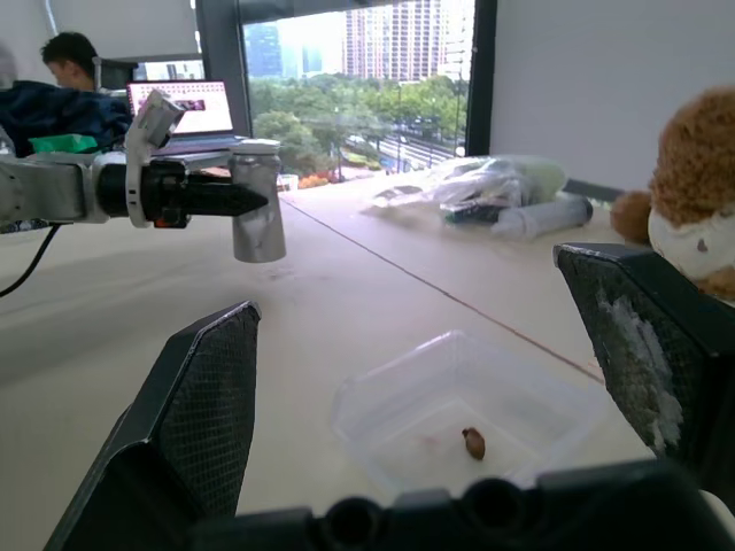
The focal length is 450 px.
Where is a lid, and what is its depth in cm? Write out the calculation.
Location: (248, 146)
Edges: (231, 146), (279, 146)
Size in pixels = 279 − 231 = 48 px
Physical size ≈ 4.4 cm
Distance from the camera = focal length × physical size / size in pixels = 450 × 4.4 / 48 = 41.3 cm
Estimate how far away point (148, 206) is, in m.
0.378
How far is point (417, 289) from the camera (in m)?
0.457
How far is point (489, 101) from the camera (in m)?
0.878
